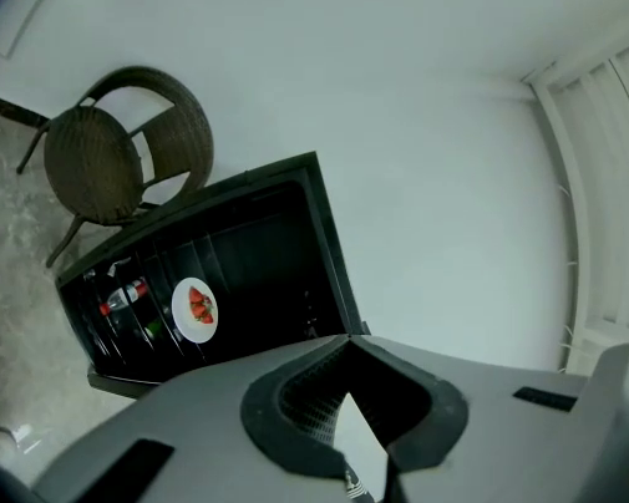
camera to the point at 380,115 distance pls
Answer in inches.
That's 29 inches.
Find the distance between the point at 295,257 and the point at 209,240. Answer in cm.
I get 29 centimeters.
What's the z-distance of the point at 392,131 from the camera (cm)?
The point at 392,131 sits about 74 centimeters away.
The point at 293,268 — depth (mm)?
It's about 588 millimeters away.
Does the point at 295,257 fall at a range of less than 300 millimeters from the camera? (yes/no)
No
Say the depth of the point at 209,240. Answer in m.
That's 0.59 meters.
